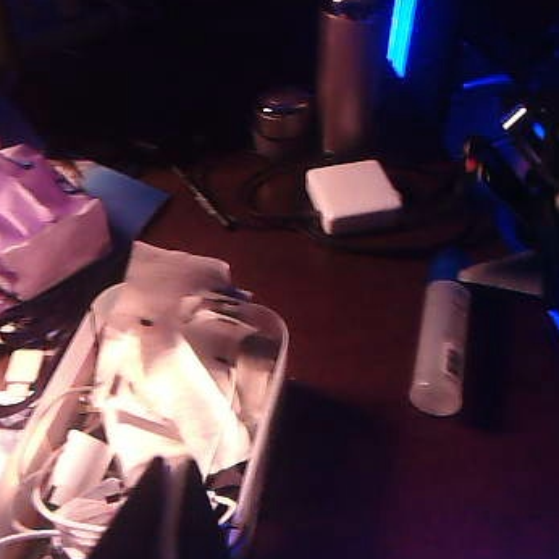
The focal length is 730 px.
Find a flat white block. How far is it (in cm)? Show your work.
Location: (356, 196)
Endpoints: (311, 206), (399, 191)
Span in pixels = √((399 − 311)² + (206 − 191)²) = 89 px
Physical span ≈ 9.0 cm
Depth = focal length × physical span / span in pixels = 730 × 9.0 / 89 = 73.8 cm
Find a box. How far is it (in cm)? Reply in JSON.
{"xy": [272, 391], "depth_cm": 50.5}
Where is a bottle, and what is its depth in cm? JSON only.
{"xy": [440, 346], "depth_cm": 58.3}
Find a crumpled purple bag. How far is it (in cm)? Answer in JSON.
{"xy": [16, 217], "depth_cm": 63.3}
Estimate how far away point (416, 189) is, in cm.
77.9
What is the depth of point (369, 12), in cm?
71.7
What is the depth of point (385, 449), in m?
0.553
